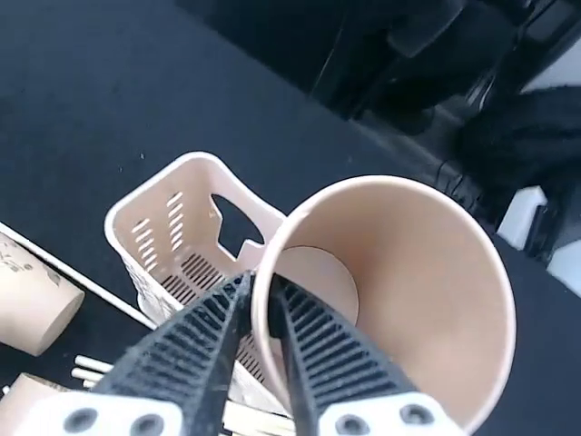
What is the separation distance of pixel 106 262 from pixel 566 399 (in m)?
0.439

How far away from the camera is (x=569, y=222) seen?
2.516 ft

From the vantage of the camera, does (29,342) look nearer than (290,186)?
Yes

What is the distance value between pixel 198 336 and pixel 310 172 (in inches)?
13.43

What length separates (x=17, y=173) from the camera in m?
0.362

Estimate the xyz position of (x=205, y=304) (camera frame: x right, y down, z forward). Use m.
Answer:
(-0.021, 0.025, 0.111)

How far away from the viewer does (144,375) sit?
8.6 centimetres

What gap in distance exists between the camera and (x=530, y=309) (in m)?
0.417

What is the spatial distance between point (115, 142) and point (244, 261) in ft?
0.575

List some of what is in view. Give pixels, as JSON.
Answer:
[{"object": "beige slotted basket", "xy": [155, 238]}, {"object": "paper cup", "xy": [399, 291]}]

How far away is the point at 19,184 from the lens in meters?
0.358

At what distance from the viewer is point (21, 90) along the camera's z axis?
0.397 metres

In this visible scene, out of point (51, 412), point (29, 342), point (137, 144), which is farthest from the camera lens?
point (137, 144)

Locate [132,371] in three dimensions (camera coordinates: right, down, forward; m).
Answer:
(-0.032, 0.033, 0.087)

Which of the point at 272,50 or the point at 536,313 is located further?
the point at 272,50

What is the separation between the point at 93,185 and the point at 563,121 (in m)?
0.885

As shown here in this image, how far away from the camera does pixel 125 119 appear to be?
408 mm

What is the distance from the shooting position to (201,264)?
365 millimetres
